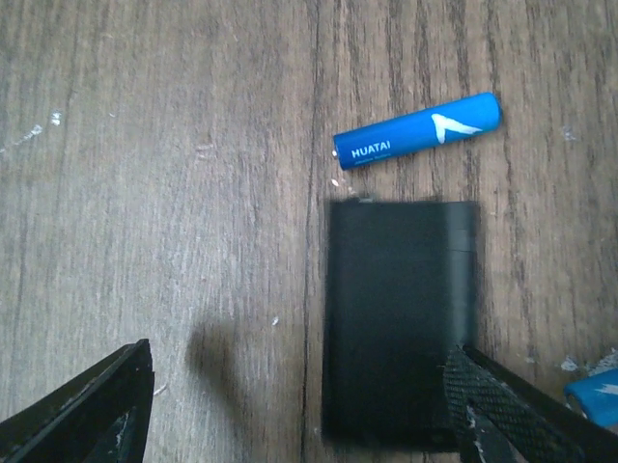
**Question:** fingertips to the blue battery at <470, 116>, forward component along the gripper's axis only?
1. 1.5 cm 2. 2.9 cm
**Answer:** 2

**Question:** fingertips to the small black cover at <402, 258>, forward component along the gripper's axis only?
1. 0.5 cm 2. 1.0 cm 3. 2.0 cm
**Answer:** 3

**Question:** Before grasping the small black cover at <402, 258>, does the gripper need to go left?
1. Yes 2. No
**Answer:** 2

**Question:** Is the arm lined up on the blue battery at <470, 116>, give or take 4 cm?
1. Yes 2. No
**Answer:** 2

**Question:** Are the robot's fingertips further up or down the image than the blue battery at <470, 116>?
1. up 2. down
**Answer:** 2

